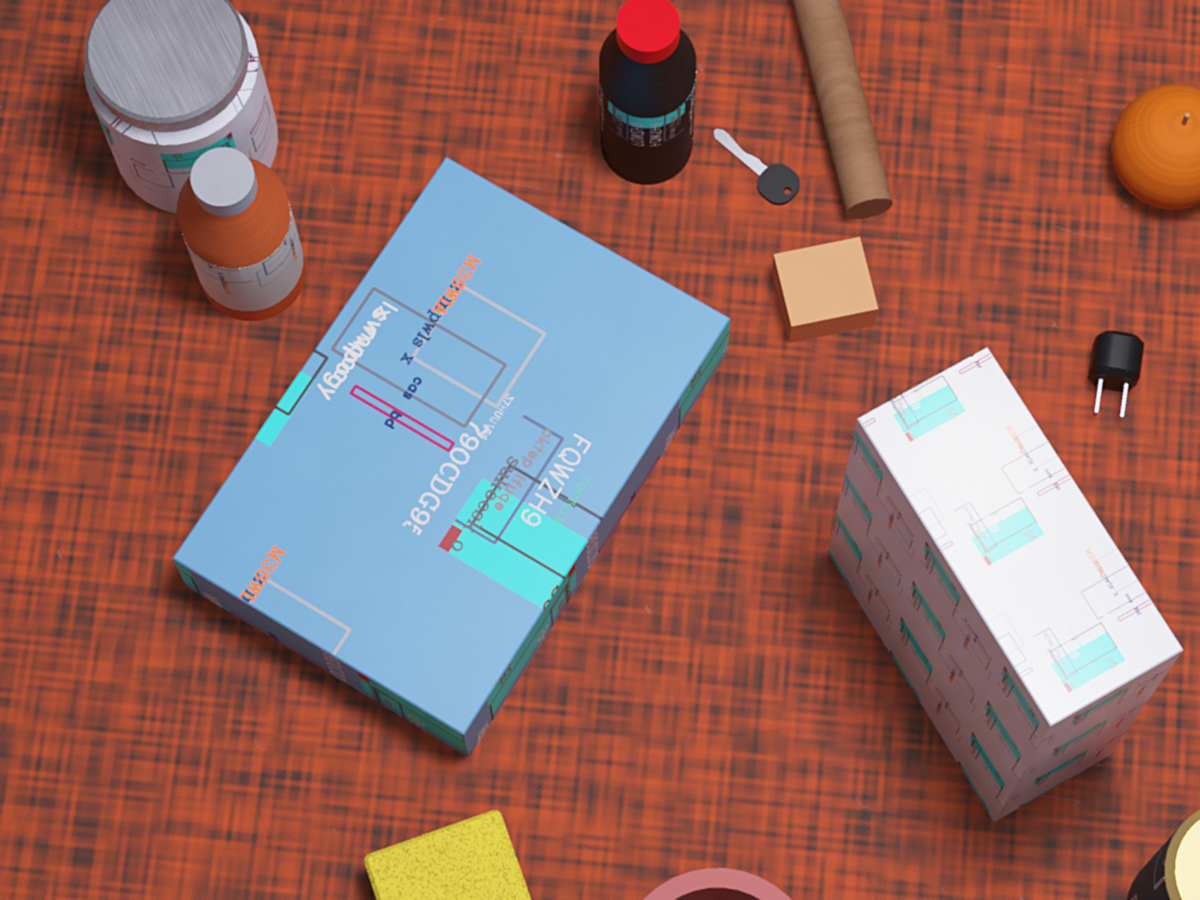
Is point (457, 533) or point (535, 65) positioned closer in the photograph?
point (457, 533)

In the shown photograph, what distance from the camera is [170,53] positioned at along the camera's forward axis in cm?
146.7

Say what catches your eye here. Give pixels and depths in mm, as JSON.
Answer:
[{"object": "box", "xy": [995, 585], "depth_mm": 1284}]

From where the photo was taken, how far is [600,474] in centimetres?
146.6

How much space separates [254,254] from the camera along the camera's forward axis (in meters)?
1.467

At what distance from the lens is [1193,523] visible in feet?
4.952

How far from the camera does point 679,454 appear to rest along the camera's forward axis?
1523mm

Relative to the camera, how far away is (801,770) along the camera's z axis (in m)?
1.473

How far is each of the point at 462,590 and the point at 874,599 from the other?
0.646 ft

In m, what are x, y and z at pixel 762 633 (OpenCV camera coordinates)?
(0.079, 0.090, 1.494)

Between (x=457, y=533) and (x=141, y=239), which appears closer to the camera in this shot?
(x=457, y=533)

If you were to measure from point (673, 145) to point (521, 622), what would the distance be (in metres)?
0.260

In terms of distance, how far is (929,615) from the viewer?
4.494 feet

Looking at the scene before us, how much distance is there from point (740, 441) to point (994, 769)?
0.223 meters

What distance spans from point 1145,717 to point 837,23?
387 millimetres

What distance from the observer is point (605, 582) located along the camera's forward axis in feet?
4.931

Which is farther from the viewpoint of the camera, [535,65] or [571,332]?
[535,65]

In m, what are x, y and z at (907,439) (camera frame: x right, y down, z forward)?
(0.131, -0.004, 1.304)
